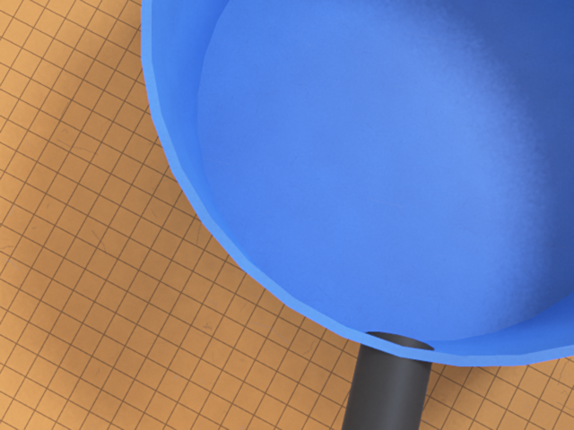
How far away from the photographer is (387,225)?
1.281 feet

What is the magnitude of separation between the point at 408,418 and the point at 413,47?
0.18 m

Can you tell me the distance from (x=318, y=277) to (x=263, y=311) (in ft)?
0.09

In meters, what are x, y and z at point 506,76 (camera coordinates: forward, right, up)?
(0.397, 0.090, 0.057)

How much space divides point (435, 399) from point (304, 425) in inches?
2.10

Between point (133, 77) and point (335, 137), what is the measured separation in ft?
0.29

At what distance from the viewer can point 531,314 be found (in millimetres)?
386

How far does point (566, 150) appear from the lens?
15.49 inches

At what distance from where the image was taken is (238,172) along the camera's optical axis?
39.3cm

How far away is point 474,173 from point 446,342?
0.07 m

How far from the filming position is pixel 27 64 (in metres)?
0.40

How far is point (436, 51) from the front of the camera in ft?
1.31

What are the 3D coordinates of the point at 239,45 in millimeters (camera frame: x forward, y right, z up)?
(399, -20, 70)

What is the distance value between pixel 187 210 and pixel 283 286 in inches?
1.99

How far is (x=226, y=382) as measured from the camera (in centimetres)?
38.7

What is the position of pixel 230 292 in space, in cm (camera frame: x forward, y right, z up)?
(39.1, -2.3, -3.1)

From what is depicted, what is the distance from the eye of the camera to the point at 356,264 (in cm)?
38.8

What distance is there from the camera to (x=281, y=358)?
38.8cm
